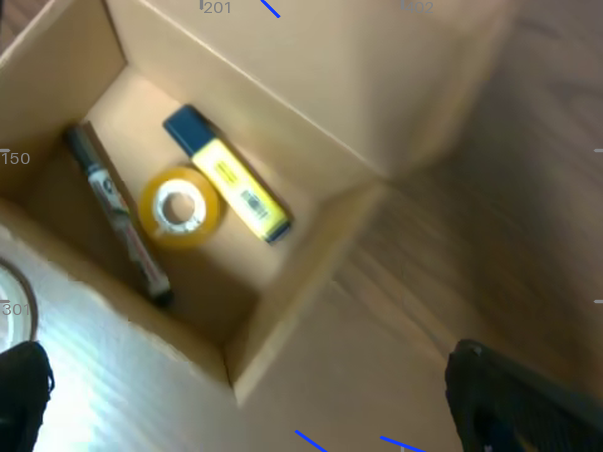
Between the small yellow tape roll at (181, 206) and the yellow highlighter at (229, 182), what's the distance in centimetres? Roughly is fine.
4 cm
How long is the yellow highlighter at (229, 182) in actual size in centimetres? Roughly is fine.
11 cm
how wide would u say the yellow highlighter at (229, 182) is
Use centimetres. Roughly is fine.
3 cm
